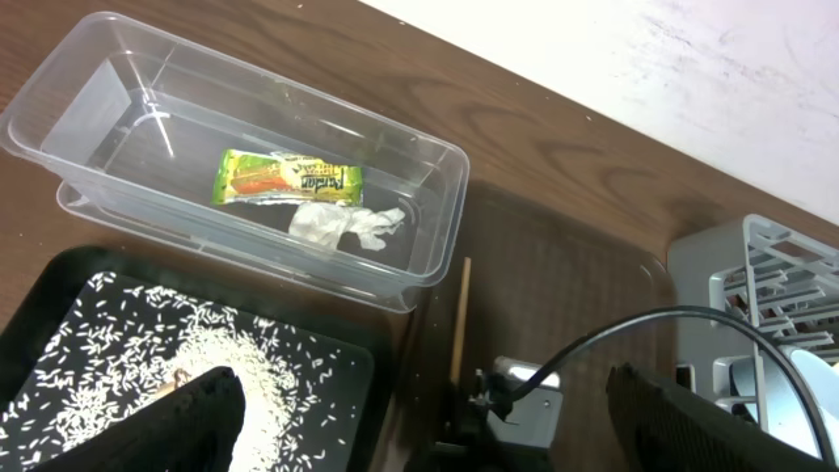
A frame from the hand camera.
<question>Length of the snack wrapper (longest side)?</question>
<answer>13.4 centimetres</answer>
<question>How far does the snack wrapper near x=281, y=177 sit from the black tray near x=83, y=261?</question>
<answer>17.4 centimetres</answer>
